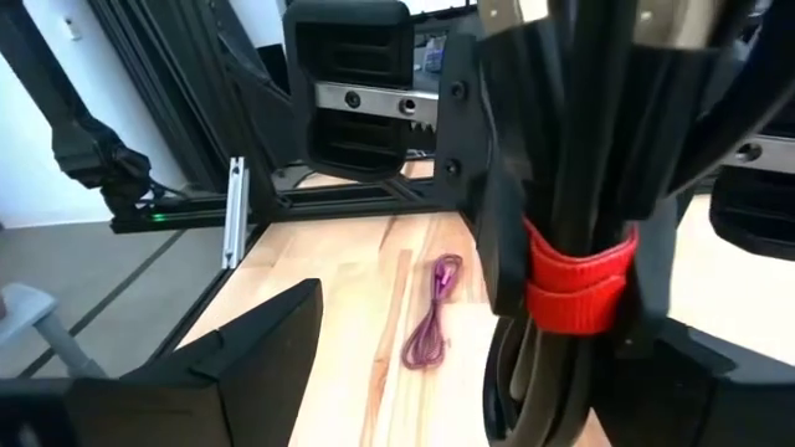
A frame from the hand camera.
> Vertically, in the gripper's view, how far is the red strap near [575, 287] from the jaws' center line (centimeters)?
2 centimetres up
> What left-right shift would put the TCP in line with the red strap near [575, 287] (centimeters)?
2 centimetres right
